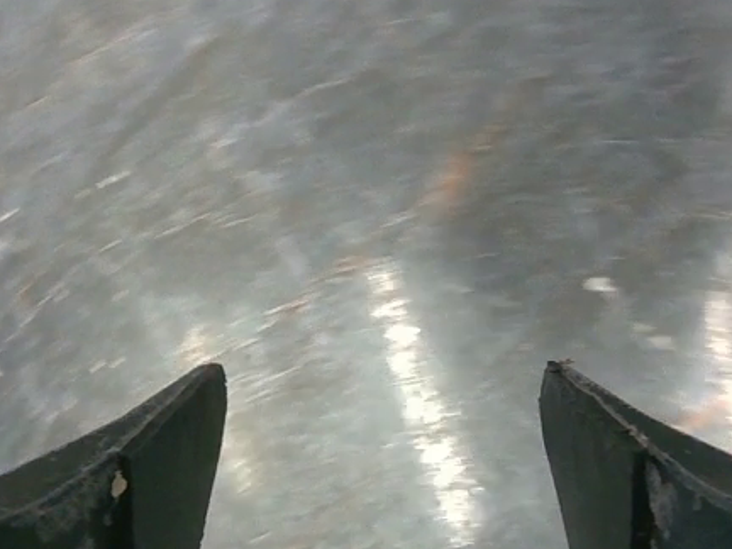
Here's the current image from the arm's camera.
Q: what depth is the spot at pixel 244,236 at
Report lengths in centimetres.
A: Estimated at 24.0 cm.
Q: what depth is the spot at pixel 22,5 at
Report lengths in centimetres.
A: Estimated at 26.0 cm.
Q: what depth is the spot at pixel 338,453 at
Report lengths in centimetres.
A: Estimated at 24.1 cm.
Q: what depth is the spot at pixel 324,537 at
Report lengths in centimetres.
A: Estimated at 25.0 cm.
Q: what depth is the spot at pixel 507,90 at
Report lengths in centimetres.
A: Estimated at 19.6 cm.
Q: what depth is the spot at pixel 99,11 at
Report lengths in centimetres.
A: Estimated at 24.7 cm.
